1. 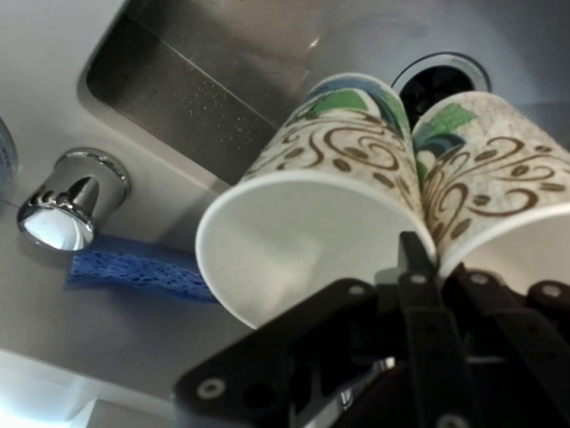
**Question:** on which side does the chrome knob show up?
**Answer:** left

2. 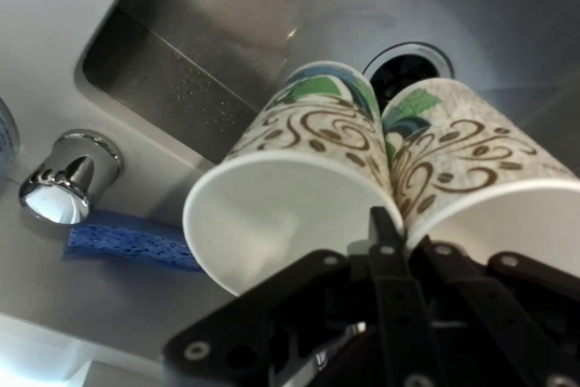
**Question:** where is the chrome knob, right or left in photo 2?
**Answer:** left

